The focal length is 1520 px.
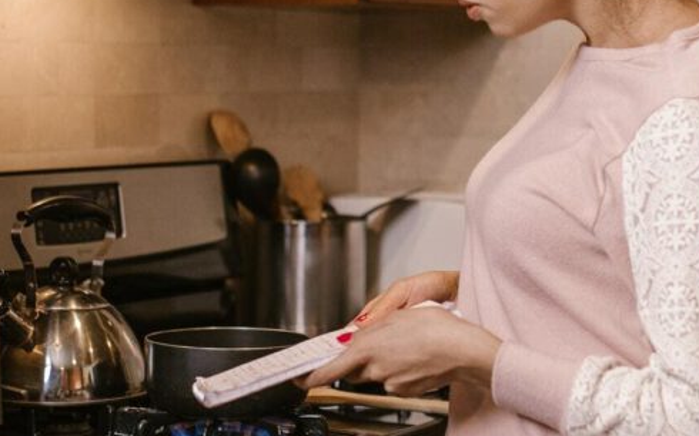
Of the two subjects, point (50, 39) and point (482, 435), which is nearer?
point (482, 435)

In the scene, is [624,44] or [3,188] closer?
[624,44]

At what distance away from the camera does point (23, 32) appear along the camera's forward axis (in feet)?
7.48

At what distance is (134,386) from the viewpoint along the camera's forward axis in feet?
6.44

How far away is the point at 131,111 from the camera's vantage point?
2.48 meters

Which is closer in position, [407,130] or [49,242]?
[49,242]

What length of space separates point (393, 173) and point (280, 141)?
0.87ft

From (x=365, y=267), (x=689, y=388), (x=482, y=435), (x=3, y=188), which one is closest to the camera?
(x=689, y=388)

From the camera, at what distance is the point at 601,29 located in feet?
4.56

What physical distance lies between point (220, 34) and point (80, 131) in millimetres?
366

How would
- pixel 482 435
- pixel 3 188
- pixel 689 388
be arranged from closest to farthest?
pixel 689 388
pixel 482 435
pixel 3 188

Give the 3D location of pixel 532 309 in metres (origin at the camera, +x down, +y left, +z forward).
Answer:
(0.08, -0.17, 1.37)

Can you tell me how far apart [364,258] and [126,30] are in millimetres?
583

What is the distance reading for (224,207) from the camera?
253 cm

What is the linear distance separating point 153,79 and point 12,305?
2.15ft

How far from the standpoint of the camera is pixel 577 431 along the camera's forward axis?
4.19 feet

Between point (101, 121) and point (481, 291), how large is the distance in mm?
1135

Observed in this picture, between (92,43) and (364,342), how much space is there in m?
1.13

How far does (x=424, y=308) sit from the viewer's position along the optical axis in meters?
1.43

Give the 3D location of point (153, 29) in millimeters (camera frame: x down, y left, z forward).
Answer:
(-311, 323, 2505)

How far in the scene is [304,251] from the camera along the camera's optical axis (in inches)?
101

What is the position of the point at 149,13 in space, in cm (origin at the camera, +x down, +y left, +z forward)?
(-34, 33, 249)

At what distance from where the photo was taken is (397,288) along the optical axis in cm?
170
